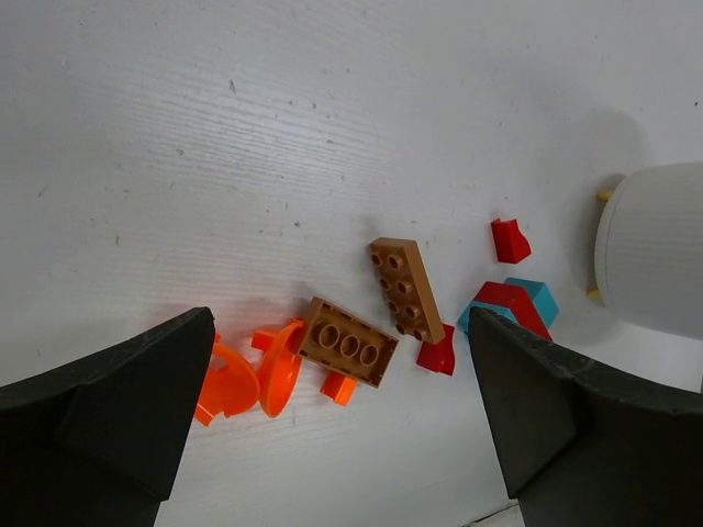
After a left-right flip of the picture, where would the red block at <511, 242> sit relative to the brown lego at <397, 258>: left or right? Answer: left
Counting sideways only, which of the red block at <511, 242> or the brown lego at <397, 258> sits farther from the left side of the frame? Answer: the red block
